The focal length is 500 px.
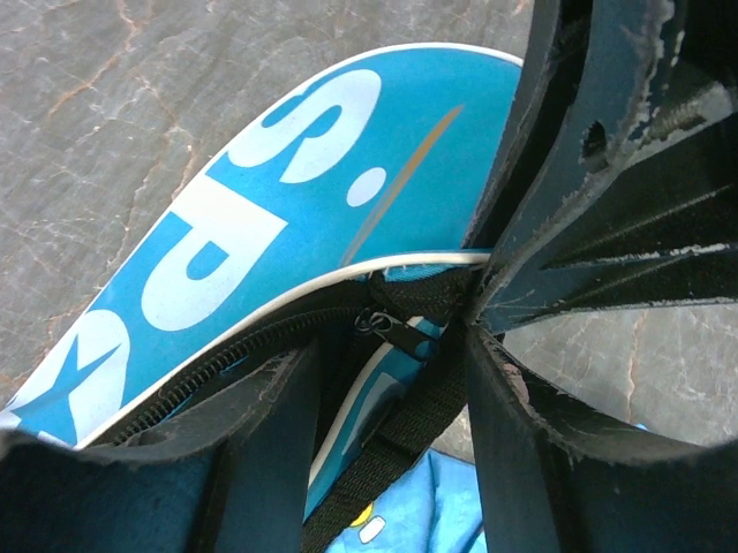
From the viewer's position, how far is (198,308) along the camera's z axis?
0.218 m

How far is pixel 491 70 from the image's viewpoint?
20.7 cm

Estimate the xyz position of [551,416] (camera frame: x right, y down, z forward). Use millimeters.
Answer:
(31, 24, 82)

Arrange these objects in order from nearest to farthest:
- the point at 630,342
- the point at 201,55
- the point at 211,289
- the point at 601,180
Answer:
the point at 601,180 → the point at 211,289 → the point at 630,342 → the point at 201,55

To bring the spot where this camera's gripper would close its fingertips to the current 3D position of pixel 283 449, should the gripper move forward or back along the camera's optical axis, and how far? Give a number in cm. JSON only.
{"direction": "back", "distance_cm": 4.9}

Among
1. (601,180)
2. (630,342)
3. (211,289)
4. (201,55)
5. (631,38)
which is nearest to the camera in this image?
(631,38)

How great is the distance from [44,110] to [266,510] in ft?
1.097

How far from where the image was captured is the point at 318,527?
15.0 cm

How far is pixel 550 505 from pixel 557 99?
81mm

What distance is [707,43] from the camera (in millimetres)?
69

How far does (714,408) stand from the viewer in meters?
0.301

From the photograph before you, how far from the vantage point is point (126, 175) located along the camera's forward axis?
0.318 meters

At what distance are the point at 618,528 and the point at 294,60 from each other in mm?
341

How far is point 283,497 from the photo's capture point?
0.099m

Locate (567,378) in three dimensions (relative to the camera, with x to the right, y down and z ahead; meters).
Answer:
(0.124, 0.064, 0.302)

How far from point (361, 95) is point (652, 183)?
0.176 metres

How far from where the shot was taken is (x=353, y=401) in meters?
0.141

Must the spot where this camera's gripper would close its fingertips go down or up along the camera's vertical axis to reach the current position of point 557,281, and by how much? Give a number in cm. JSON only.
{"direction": "up", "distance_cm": 1.8}

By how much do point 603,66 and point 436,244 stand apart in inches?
4.09

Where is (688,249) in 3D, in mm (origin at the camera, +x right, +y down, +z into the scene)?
(67, -6, 100)

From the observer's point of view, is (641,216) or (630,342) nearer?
(641,216)

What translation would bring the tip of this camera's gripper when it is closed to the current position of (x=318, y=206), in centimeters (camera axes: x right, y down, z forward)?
(-2.9, -5.0, 7.3)

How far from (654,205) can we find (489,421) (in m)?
0.059

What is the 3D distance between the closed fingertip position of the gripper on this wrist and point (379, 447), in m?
0.033

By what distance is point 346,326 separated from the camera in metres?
0.133

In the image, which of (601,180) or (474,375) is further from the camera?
(474,375)

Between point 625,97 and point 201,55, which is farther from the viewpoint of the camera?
point 201,55
